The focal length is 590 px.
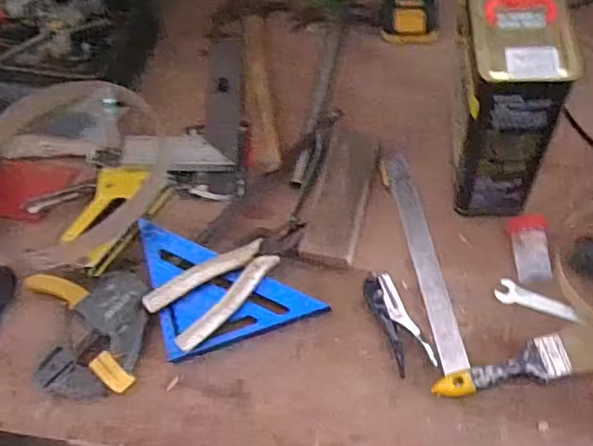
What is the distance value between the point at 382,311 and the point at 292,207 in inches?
7.15

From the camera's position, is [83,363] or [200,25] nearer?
[83,363]

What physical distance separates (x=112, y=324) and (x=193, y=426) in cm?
14.3

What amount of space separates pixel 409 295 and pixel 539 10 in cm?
32.3

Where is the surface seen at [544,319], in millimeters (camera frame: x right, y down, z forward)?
(277, 108, 626)

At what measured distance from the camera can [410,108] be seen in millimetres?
787

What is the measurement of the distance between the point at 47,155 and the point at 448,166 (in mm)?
534

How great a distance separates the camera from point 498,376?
595 mm

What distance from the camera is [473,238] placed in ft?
2.258

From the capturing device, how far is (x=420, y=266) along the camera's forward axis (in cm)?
67.6

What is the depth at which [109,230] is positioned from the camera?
733 millimetres

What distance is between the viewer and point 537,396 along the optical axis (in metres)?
0.582

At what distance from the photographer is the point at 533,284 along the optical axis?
2.119ft

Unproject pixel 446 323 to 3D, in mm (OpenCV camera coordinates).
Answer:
(169, 113, 642)

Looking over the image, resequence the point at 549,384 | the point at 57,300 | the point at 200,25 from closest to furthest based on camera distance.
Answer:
the point at 549,384 < the point at 57,300 < the point at 200,25

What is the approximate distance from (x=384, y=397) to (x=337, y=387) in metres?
0.051

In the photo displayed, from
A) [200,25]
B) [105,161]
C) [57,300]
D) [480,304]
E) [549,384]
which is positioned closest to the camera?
[549,384]

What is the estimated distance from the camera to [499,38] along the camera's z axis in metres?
0.515

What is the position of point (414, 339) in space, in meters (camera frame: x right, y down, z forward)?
(0.130, 0.126, 0.625)

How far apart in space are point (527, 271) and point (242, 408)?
0.349 metres

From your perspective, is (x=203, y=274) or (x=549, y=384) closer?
(x=549, y=384)

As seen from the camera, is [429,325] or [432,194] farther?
[432,194]

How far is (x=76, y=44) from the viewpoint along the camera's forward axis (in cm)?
89.8
